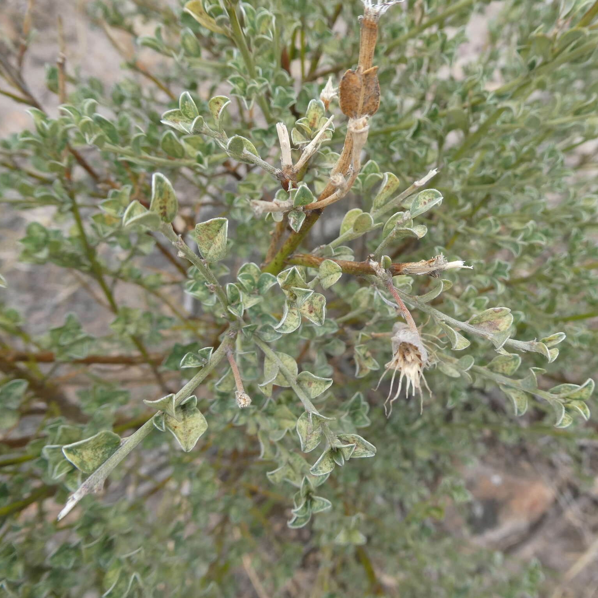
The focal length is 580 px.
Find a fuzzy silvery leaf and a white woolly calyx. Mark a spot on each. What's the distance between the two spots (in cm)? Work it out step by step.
Fuzzy silvery leaf: at (92, 451), depth ≈ 10.4 cm
White woolly calyx: at (406, 364), depth ≈ 11.0 cm
Offset across the image ≈ 5.9 cm
Depth offset = 11.0 − 10.4 = 0.6 cm
Distance = √(offset across the image² + depth offset²) = √(5.9² + 0.6²) = 5.9 cm
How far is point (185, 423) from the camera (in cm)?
10.9
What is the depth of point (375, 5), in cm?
9.9
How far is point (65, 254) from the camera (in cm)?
16.4
